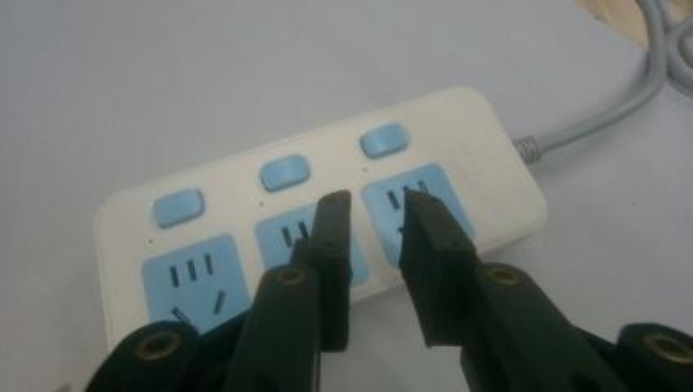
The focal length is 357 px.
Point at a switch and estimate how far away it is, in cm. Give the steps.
Pixel: (286, 174)
Edges: (262, 180), (307, 164)
Size in pixels = sqrt((307 - 262)**2 + (180 - 164)**2) = 48 px
Real size ~ 1.9 cm
Distance = focal length * real size / size in pixels = 357 * 1.9 / 48 = 14.1 cm
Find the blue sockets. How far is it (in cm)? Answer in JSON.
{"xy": [191, 271], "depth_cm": 12.7}
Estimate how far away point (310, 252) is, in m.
0.08
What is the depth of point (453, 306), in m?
0.07
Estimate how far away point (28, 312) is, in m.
0.15
